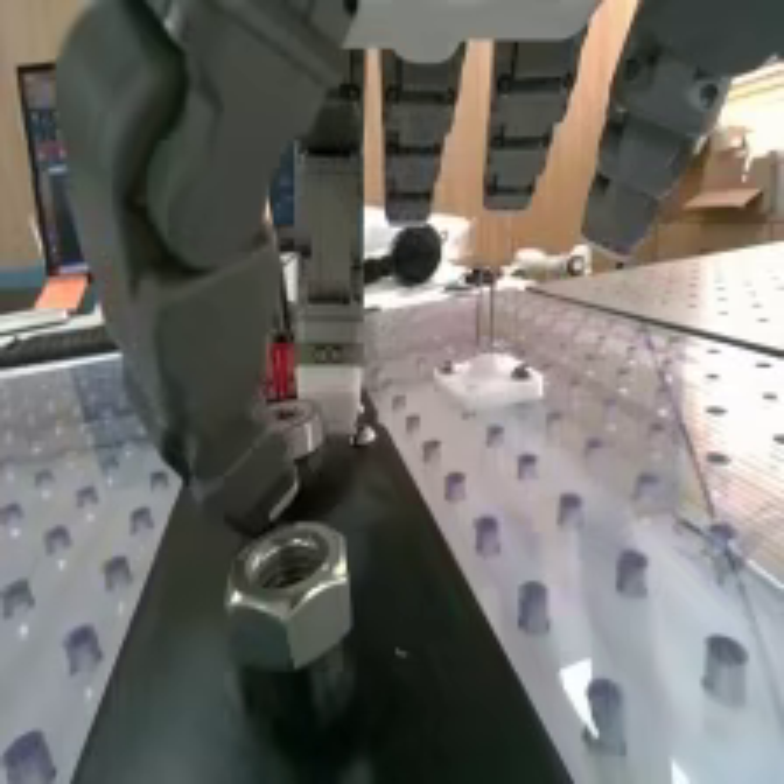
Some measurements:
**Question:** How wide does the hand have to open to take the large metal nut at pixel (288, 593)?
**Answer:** 2 centimetres.

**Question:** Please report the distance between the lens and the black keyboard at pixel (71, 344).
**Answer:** 80 centimetres.

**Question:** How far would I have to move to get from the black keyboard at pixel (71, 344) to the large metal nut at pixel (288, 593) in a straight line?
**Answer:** 91 centimetres.

